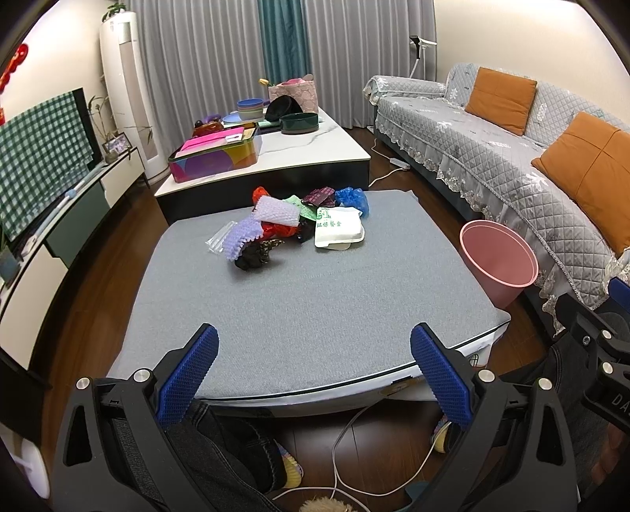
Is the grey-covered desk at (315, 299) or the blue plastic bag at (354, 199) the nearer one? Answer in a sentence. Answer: The nearer one is the grey-covered desk.
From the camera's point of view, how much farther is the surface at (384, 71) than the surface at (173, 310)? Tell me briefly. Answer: About 140.3 centimetres further away.
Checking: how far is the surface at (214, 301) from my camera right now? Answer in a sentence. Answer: It's about 40.5 centimetres away.
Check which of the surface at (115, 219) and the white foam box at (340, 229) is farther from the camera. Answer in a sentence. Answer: The surface at (115, 219) lies farther out.
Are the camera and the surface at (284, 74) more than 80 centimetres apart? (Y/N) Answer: Y.
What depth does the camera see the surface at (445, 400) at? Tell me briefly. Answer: Depth: 7.1 centimetres.
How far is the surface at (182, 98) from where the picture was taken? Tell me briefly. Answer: Somewhere near 167.3 centimetres.
